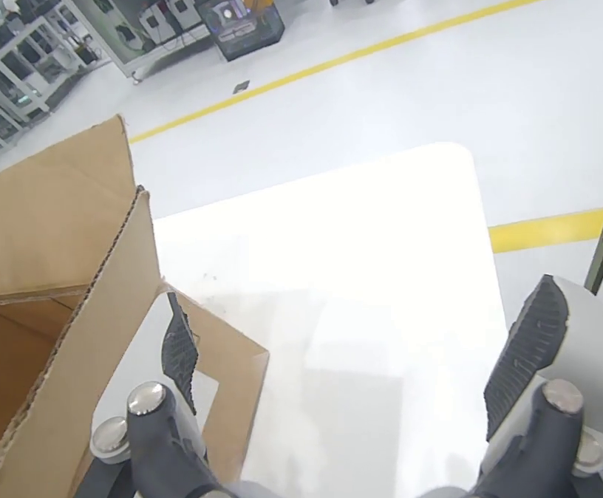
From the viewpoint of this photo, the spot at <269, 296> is 0.45 m away.
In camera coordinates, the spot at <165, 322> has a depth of 0.11 m.
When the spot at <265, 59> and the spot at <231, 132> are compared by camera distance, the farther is the spot at <265, 59>.
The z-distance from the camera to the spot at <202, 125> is 2.42 m.
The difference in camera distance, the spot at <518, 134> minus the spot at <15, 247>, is 0.86 m.
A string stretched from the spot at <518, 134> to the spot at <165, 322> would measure 1.46 m.
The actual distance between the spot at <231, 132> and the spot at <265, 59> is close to 0.81 m.
